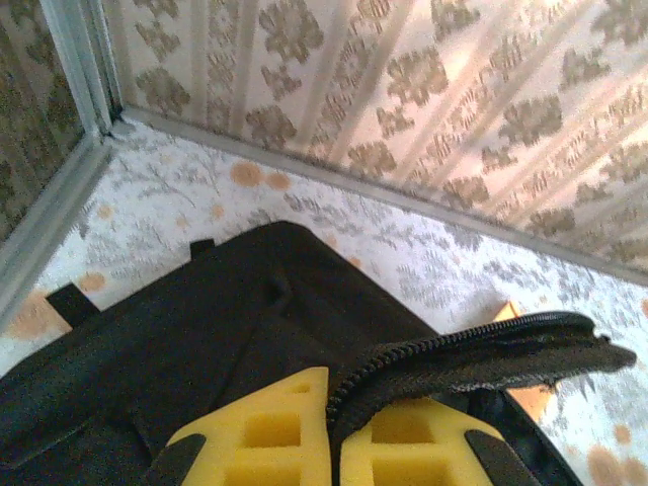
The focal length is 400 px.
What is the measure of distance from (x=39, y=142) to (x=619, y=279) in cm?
79.2

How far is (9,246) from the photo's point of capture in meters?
0.384

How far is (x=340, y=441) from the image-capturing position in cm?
6.4

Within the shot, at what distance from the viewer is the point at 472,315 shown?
1.593ft

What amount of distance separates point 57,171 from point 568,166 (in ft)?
2.042

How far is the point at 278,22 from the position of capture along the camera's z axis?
39.8cm

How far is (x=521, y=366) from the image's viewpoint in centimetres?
7.2

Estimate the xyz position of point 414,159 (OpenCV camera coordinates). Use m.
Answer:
(0.115, -0.111, 0.519)

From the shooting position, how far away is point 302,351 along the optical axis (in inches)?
14.45

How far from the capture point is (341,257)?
0.438 metres

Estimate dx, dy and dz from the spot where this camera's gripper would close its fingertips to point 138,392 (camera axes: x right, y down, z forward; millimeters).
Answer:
(-153, 84, 218)

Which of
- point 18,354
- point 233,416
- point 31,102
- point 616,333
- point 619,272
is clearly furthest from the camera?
point 619,272

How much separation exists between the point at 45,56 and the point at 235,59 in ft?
0.633

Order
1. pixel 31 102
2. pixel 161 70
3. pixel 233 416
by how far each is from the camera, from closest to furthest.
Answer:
pixel 233 416
pixel 31 102
pixel 161 70

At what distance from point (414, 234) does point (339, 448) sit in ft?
1.560

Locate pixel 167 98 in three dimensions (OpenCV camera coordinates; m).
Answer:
(-0.207, -0.187, 0.506)

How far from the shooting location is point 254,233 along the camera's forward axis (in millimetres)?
426

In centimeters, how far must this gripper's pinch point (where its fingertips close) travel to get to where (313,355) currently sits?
28.4

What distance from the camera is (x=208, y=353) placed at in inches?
13.51

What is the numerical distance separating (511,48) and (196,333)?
0.401 meters

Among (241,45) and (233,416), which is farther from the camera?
(241,45)

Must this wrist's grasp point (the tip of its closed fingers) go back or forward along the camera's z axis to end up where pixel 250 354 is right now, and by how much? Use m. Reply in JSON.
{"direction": "forward", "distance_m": 0.260}

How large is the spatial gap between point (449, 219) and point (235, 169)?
0.989 ft

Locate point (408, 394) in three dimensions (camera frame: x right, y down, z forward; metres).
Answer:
(0.014, 0.027, 0.069)

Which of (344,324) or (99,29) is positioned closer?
(344,324)

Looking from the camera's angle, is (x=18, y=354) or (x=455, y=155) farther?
(x=455, y=155)

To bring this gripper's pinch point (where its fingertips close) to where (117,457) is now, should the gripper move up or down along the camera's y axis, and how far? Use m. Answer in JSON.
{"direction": "down", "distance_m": 0.121}
